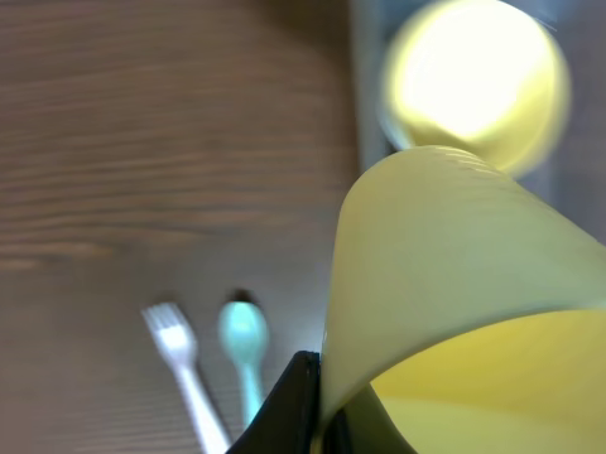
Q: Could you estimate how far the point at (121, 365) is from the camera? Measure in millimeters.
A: 350
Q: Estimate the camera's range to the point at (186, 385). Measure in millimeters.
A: 349
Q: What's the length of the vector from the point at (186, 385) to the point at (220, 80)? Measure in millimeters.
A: 254
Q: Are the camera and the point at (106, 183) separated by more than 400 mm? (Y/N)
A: N.
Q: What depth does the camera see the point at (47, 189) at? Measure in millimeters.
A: 335
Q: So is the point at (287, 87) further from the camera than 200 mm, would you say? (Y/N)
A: Y.
